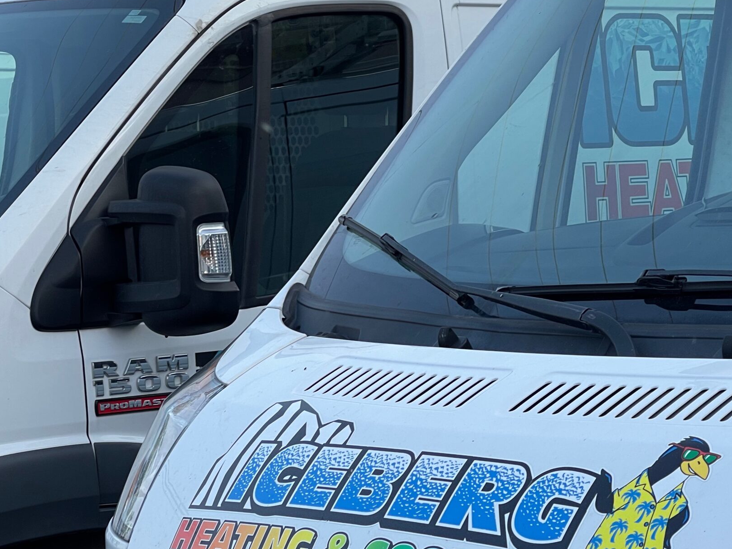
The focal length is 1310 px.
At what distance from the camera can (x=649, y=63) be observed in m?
2.59

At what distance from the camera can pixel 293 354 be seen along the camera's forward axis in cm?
232

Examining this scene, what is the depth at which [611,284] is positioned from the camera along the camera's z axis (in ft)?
6.80

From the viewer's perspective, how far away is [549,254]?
2289 mm

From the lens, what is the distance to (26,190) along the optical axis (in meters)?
3.16

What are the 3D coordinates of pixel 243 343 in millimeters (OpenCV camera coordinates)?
(-237, 133, 2524)

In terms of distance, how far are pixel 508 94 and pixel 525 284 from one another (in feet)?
2.06

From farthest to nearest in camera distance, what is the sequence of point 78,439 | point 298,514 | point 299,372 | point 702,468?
point 78,439 → point 299,372 → point 298,514 → point 702,468

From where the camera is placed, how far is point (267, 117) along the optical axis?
3.54 m

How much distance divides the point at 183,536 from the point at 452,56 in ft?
7.18

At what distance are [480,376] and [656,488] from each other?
17.1 inches

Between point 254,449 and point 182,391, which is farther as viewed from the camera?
point 182,391

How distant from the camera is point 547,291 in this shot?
85.0 inches

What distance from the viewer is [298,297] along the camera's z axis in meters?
2.61

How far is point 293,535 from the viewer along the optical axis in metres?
1.86

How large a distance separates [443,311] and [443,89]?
0.76 metres

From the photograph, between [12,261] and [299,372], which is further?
[12,261]

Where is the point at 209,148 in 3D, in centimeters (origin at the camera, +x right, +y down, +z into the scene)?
(-41, -33, 343)

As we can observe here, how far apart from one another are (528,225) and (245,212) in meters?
1.23

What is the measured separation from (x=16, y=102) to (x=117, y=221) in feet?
2.11

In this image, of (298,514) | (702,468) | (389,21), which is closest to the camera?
(702,468)

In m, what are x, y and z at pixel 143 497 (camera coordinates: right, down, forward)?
(-0.38, 0.38, 2.20)
